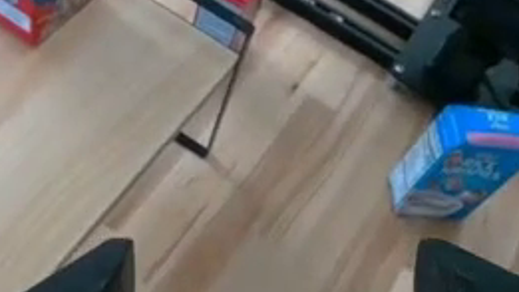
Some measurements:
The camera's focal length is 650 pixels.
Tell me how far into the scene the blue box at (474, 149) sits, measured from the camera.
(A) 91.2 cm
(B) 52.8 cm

B

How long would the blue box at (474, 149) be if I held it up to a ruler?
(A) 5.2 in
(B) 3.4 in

A

